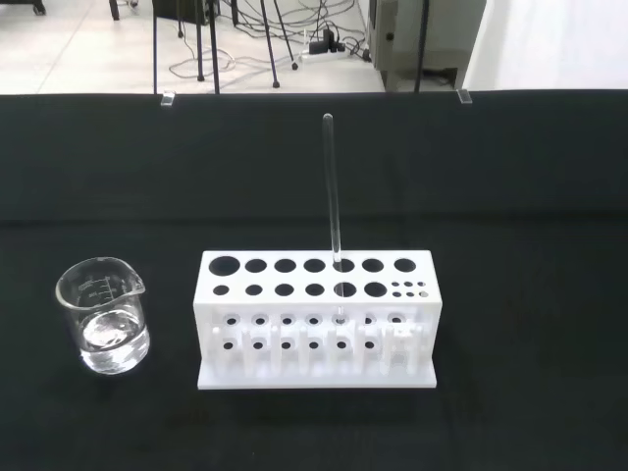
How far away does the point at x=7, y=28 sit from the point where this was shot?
approximately 299.8 cm
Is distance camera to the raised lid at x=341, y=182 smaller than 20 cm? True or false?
No raised lid in view, so I can't say.
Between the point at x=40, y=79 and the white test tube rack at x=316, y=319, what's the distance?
approximately 246.3 cm
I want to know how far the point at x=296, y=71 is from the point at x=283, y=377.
approximately 233.7 cm
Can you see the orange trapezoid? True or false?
false
